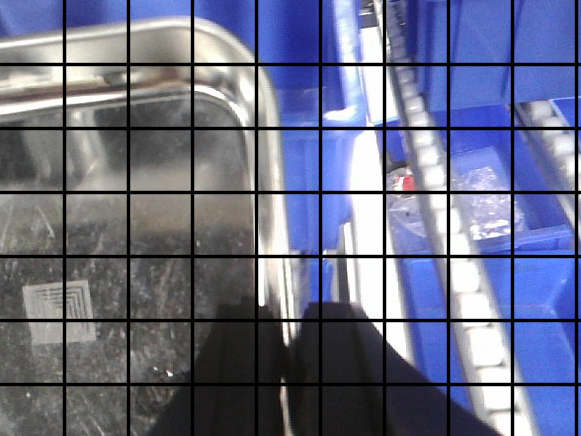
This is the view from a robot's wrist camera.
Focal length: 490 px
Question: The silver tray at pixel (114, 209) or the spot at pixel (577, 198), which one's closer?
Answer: The silver tray at pixel (114, 209)

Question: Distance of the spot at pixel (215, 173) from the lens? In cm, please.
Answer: 18.2 centimeters

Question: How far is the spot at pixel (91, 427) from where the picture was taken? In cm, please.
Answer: 16.1 centimeters

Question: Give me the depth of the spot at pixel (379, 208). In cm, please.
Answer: 65.1 centimeters

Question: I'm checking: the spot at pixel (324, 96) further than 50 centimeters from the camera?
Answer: Yes

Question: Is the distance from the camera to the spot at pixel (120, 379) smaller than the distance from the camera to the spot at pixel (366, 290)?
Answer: Yes

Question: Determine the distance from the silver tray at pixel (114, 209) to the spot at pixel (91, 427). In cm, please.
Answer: 7.5 centimeters

